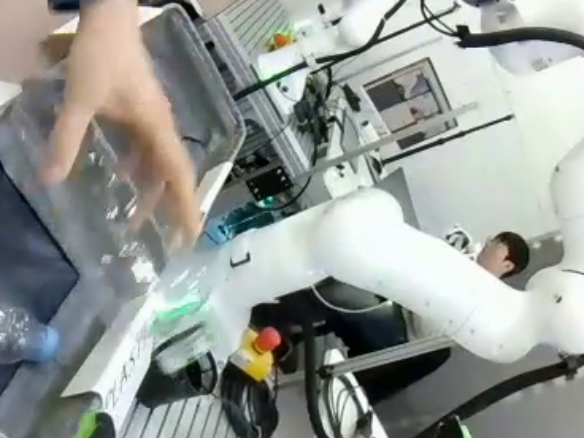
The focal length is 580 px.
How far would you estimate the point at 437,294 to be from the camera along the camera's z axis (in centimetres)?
73.8

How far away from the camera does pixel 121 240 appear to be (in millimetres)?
556

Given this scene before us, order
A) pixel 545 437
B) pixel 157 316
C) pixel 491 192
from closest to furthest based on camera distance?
pixel 157 316, pixel 545 437, pixel 491 192

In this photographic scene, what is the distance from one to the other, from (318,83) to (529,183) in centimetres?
169.3

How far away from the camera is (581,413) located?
2.66 metres

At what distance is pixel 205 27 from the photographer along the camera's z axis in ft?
5.49

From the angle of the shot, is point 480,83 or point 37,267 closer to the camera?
point 37,267

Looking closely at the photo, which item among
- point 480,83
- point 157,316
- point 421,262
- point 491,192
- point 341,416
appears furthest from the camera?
point 491,192

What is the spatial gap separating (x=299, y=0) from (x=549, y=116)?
1.55 metres

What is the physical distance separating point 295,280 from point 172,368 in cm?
22.4

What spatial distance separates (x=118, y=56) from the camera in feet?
1.25

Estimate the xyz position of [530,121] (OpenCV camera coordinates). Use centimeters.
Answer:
(137.6, -58.5, 310.3)

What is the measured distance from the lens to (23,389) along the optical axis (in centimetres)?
42.2

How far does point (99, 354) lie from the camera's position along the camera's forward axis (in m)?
0.45

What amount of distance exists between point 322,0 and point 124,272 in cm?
256.3

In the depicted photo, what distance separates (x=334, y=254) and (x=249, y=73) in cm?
119.1

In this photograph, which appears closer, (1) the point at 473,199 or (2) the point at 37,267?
(2) the point at 37,267

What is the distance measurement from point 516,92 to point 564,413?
5.743 ft

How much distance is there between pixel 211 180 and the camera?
71.4cm

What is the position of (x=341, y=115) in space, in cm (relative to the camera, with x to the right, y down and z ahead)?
(22.9, -47.1, 257.0)

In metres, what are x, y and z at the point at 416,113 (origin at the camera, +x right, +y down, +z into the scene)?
(0.618, -0.528, 2.781)

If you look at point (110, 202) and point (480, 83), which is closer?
point (110, 202)

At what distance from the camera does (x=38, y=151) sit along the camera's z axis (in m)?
0.51
